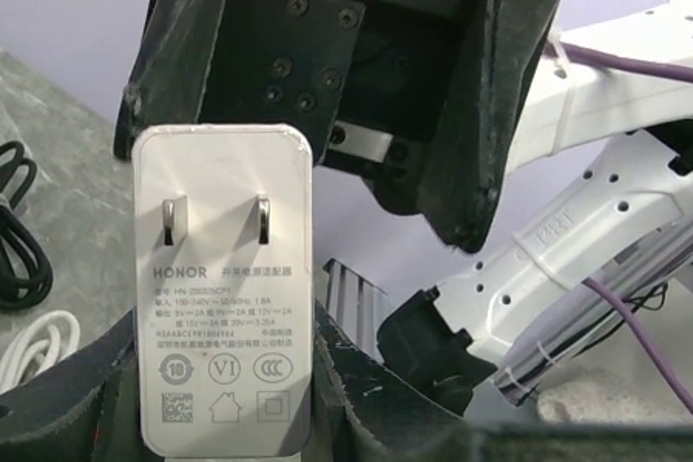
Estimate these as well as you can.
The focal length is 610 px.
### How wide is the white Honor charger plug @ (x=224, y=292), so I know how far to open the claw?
Something like 2.8 cm.

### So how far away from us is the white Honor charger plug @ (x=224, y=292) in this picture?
The camera is 9.7 cm from the white Honor charger plug @ (x=224, y=292).

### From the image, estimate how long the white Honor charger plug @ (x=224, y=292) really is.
Roughly 5.3 cm.

